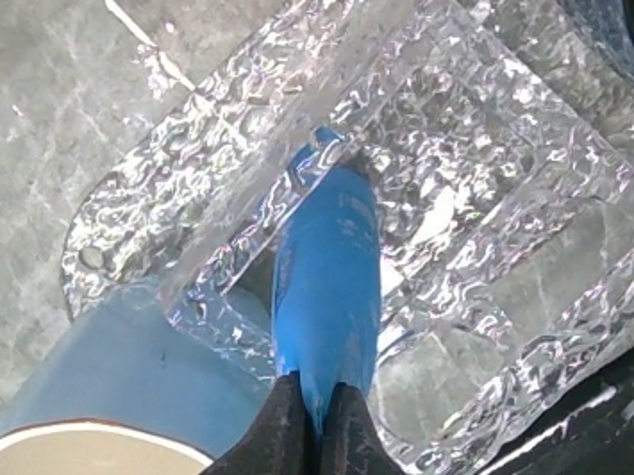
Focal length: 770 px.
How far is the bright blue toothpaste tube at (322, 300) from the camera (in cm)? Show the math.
True size ≈ 2.4 cm
Edge pixels: (274, 300), (379, 300)
Size in pixels = 379 − 274 = 105 px
Depth = focal length × true size / size in pixels = 770 × 2.4 / 105 = 17.6 cm
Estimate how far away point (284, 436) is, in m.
0.110
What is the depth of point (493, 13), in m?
0.239
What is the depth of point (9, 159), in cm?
26.1
